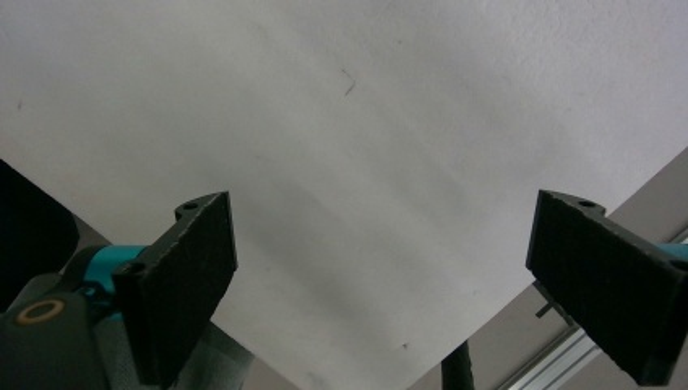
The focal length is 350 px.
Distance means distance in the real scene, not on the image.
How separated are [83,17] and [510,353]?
0.482 m

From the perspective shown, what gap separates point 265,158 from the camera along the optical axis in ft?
0.414

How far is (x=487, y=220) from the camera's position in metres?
0.137

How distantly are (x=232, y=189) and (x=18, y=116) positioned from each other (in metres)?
0.074

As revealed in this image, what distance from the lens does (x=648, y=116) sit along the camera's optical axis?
13.4 cm

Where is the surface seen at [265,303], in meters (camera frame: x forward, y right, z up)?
(0.136, -0.030, -0.042)

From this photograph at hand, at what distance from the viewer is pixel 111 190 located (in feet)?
0.407

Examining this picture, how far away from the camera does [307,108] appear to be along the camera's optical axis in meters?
0.124

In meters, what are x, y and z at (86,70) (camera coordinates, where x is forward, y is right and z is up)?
(0.116, -0.085, 0.041)

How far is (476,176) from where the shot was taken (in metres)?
0.133

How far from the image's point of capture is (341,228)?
133mm

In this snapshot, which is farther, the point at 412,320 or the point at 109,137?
the point at 412,320

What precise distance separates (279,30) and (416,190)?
74 mm

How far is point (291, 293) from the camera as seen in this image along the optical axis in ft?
0.447

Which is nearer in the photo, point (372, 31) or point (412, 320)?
point (372, 31)

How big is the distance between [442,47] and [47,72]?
5.24 inches

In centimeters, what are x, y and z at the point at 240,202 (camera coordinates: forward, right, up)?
(12.8, -3.7, -0.3)

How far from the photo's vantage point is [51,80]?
11.6 centimetres

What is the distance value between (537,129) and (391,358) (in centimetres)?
10.7

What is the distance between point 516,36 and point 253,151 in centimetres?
10.2
